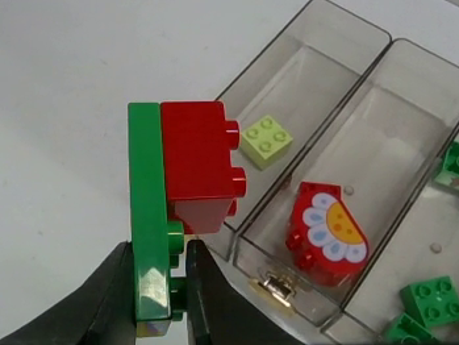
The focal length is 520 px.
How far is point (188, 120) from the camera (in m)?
0.155
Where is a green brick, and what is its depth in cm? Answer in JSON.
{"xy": [265, 142], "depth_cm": 42.4}
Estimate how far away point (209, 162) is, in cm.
14.9
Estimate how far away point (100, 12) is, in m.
0.523
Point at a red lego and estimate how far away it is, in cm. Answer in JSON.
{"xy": [200, 141], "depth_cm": 15.2}
